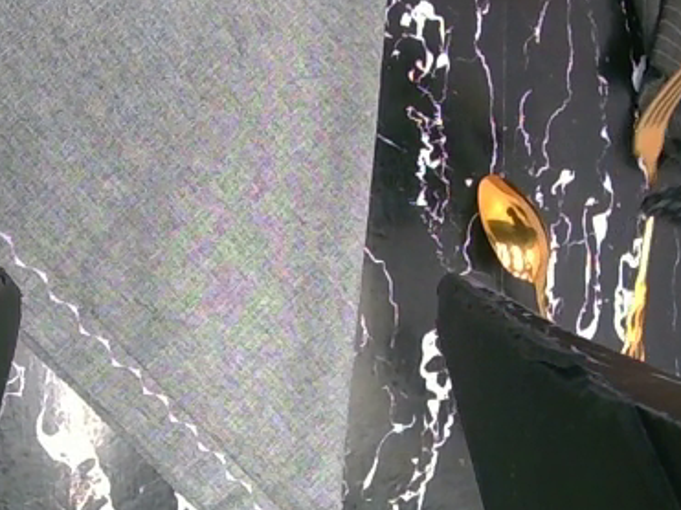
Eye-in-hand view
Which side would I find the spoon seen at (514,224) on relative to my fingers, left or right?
right
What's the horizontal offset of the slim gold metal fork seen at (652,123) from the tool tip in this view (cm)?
right: 27.7
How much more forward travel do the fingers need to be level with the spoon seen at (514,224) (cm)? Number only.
18.5
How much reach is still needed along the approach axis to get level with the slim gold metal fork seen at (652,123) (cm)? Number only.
26.6
